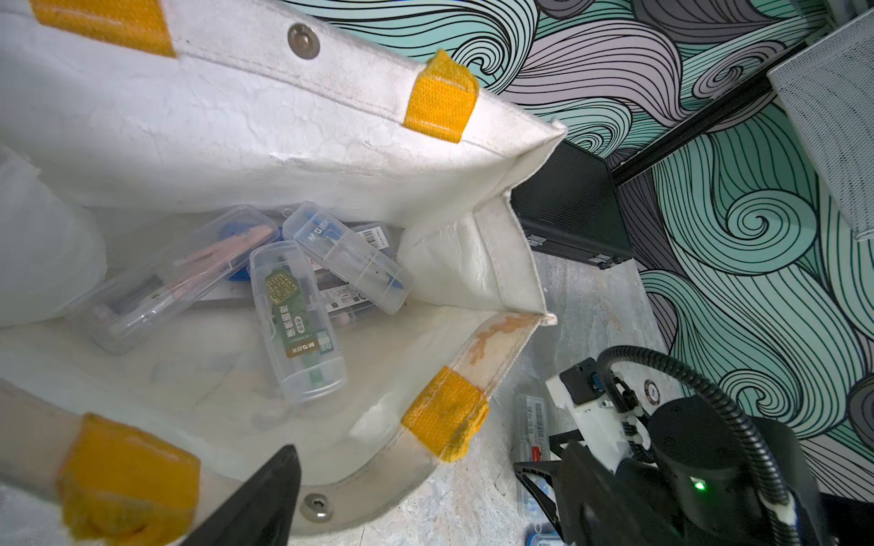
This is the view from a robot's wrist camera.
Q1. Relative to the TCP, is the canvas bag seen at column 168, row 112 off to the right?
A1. No.

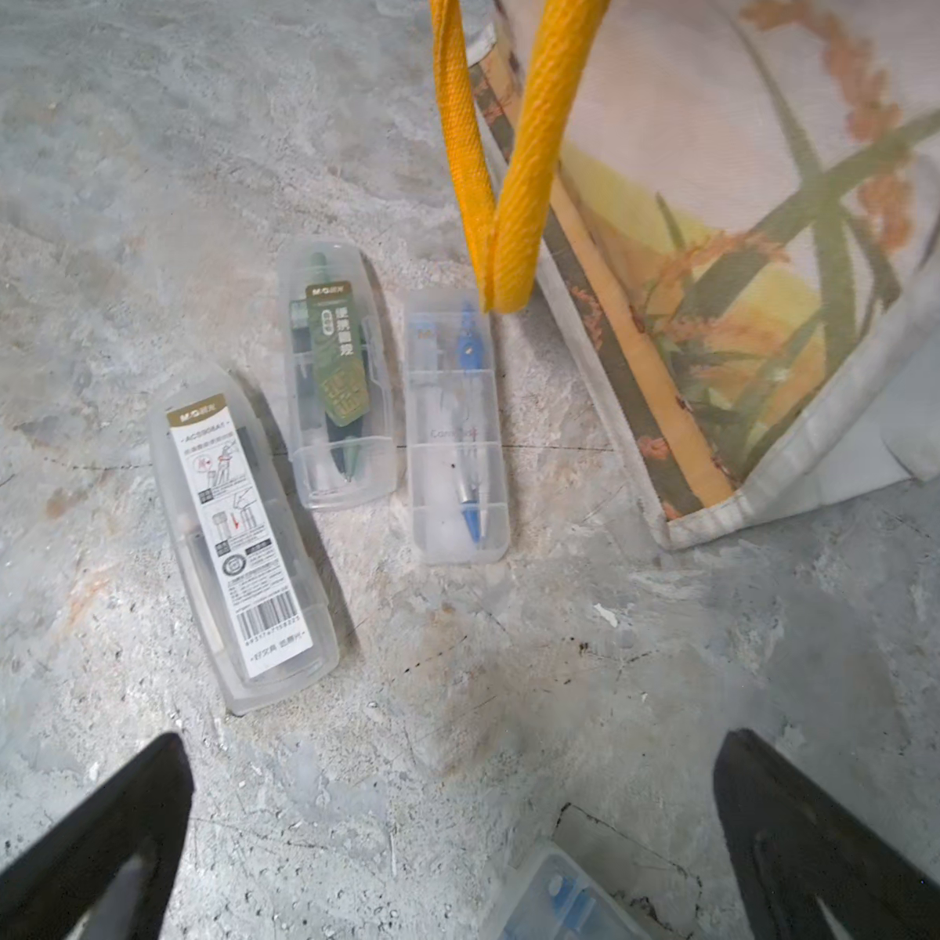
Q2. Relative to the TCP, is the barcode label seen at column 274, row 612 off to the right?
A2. No.

